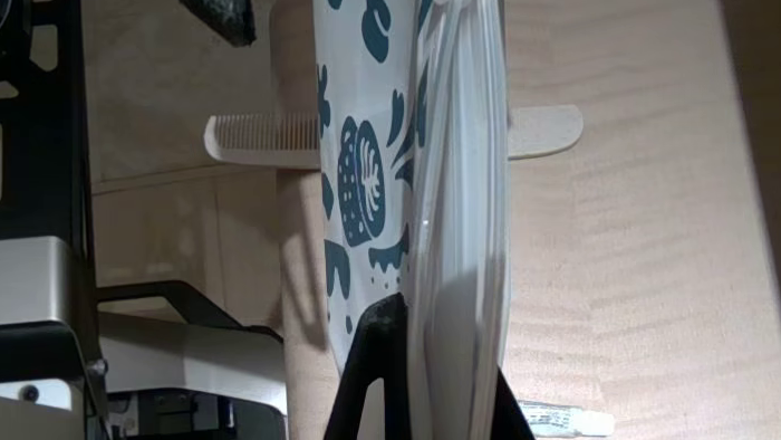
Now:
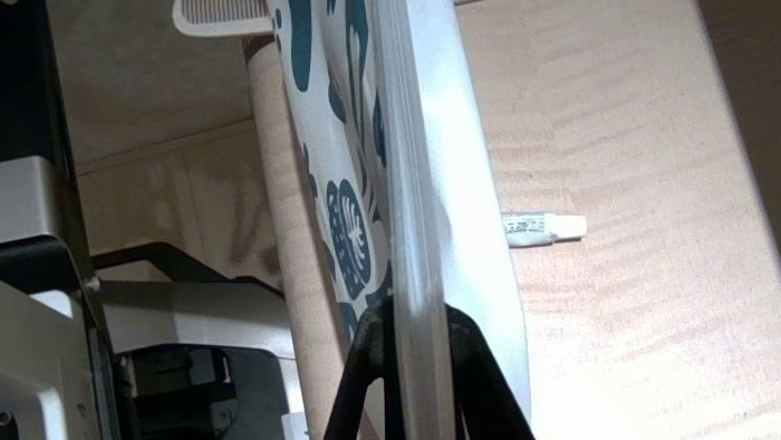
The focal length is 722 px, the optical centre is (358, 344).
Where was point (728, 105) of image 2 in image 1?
[778, 306]
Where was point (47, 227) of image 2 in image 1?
[55, 311]
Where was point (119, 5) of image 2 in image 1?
[168, 24]
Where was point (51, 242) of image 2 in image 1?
[58, 327]
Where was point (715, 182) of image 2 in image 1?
[756, 389]
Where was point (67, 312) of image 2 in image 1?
[66, 404]
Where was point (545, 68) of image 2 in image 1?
[588, 241]
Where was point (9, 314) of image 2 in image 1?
[0, 429]
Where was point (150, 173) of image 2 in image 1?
[178, 198]
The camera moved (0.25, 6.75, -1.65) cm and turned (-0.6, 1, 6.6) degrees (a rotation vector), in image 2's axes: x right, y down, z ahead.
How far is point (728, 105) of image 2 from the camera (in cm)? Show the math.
Same point in image 1: (778, 306)
Lens distortion: small
Corrected for the turn = (778, 306) rotated by (0.6, -1, -6.6) degrees = (754, 252)
Parallax in y = 252 - 105 = 147 px
Pixels from centre = 252 - 344 = -92 px
Depth = (focal length * move down - pixels from centre * move ahead) / parallax = (722 * 6.75 - (-92) * (-1.65)) / 147 = (4873.5 - 151.8) / 147 = 4721.7 / 147 = 32.1 cm
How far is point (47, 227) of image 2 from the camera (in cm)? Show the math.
Same point in image 1: (55, 311)
Lens distortion: small
Corrected for the turn = (55, 311) rotated by (0.6, -1, -6.6) degrees = (38, 339)
Parallax in y = 339 - 227 = 112 px
Pixels from centre = 339 - 344 = -5 px
Depth = (focal length * move down - pixels from centre * move ahead) / parallax = (722 * 6.75 - (-5) * (-1.65)) / 112 = (4873.5 - 8.25) / 112 = 4865.25 / 112 = 43.4 cm
